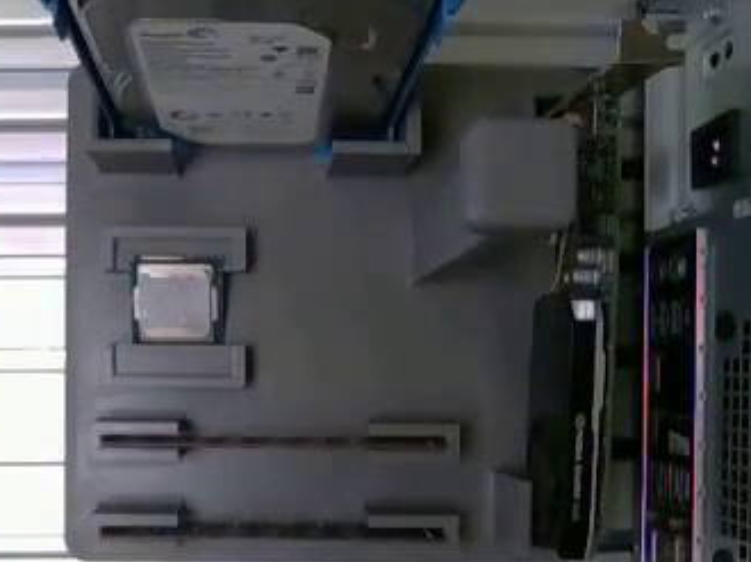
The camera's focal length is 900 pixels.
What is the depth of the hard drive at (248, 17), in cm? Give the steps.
Real size ≈ 10.8 cm
Edges: (51, 7), (440, 28)
Size in pixels = √((440 − 51)² + (28 − 7)²) = 390 px
Depth = focal length × real size / size in pixels = 900 × 10.8 / 390 = 24.9 cm
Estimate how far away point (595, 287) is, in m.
0.302
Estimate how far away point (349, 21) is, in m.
0.250
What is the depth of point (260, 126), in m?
0.337
